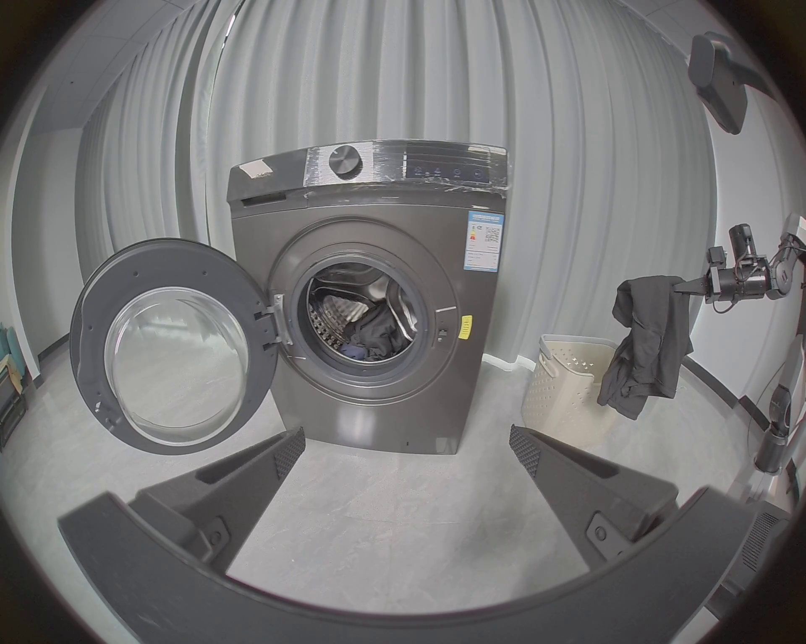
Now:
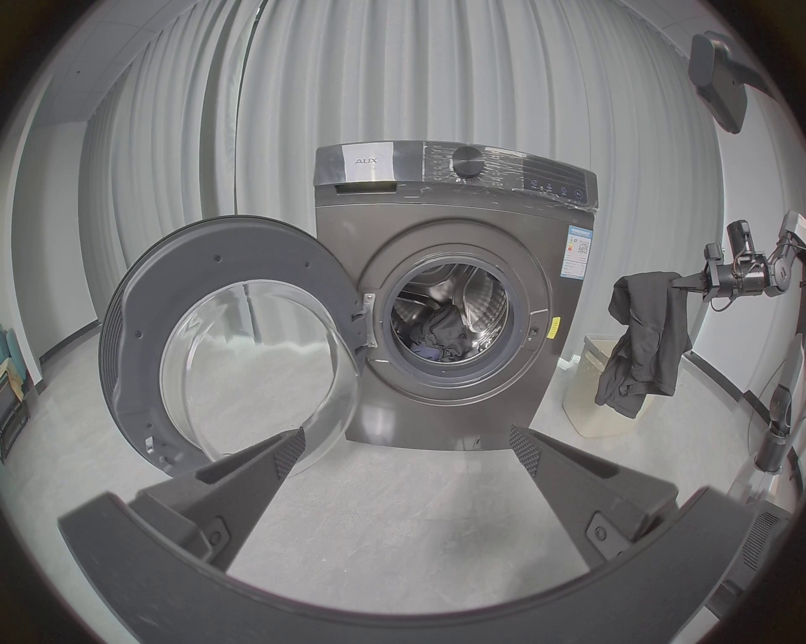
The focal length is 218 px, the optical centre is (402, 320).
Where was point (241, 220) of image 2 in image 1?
[155, 242]
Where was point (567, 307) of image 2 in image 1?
[478, 304]
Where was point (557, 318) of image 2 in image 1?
[468, 317]
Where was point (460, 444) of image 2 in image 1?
[392, 445]
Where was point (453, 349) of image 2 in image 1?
[376, 348]
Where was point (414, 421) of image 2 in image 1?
[340, 418]
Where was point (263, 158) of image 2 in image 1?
[229, 168]
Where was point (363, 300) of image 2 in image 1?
[272, 300]
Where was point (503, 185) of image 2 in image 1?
[382, 177]
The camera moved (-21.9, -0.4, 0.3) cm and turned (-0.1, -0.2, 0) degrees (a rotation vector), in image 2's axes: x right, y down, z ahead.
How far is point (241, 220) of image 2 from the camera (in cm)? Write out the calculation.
In image 1: (155, 242)
Lens distortion: too large to triangulate
Depth ≈ 22.0 cm
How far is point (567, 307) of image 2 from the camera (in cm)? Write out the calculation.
In image 1: (478, 304)
Lens distortion: too large to triangulate
Depth ≈ 42.9 cm
